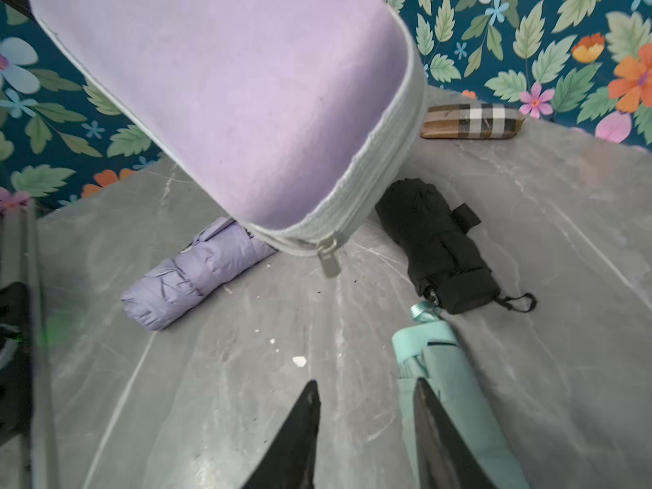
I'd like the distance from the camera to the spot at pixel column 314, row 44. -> ~10.6 cm
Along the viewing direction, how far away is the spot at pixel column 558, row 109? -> ~40.1 cm
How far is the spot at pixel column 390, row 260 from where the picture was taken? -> ~31.5 cm
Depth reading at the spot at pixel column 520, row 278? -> ~26.5 cm
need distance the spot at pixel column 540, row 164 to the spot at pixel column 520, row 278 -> ~19.8 cm
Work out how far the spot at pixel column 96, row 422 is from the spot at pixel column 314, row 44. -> ~34.5 cm
